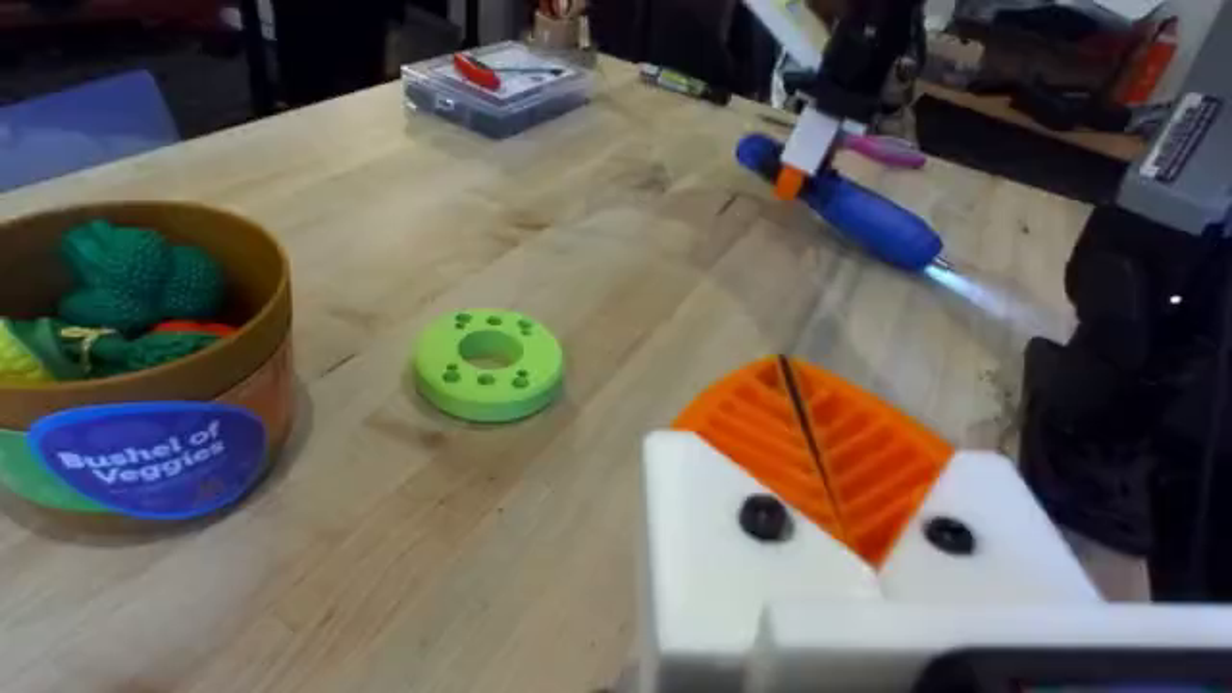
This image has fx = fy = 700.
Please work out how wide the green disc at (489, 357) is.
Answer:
Probably around 8.6 centimetres.
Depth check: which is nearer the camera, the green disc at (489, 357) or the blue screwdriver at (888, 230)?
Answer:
The green disc is nearer the lens.
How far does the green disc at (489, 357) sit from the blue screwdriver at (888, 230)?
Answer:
The distance is about 38.3 centimetres.
